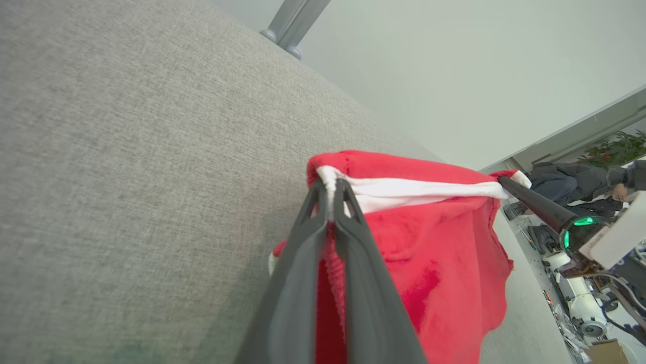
camera-nearest of the surface at x=103, y=314 and the surface at x=216, y=159 = The surface at x=103, y=314.
closer one (the surface at x=107, y=114, the surface at x=554, y=289) = The surface at x=107, y=114.
the surface at x=67, y=160 depth from viewpoint = 3.6 in.
larger camera distance the surface at x=169, y=183 or the surface at x=361, y=13 = The surface at x=361, y=13.
3D dist the surface at x=554, y=289 to the surface at x=216, y=159 = 121.5 in.
